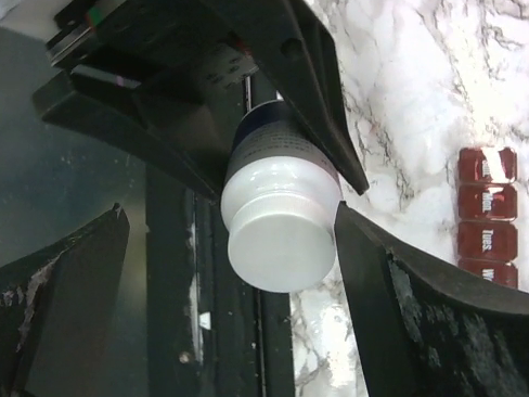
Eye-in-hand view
Can you tell me the distance from the gripper's fingers to the white pill bottle?
=> 2.1 cm.
What forward advance puts the fingertips level with the marble?
=> 26.9 cm.
With respect to the gripper, is the marble located on the left or on the right?
=> Right.
